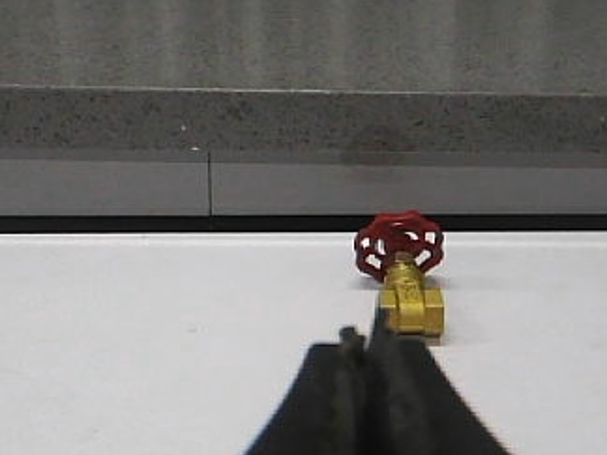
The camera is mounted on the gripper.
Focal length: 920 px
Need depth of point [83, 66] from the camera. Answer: 59.2 centimetres
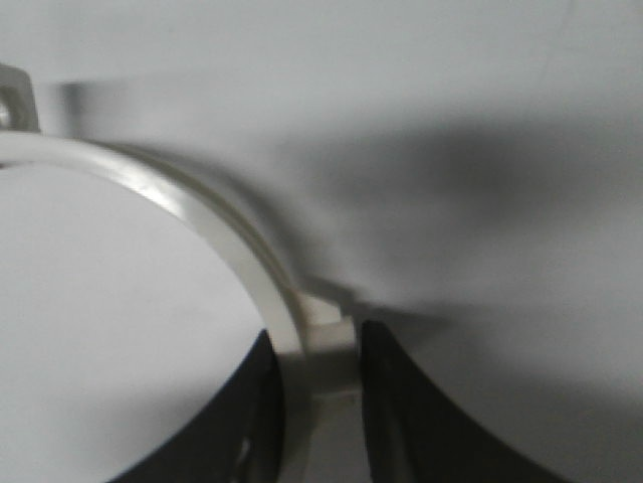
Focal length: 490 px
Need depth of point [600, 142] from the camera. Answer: 12.5 centimetres
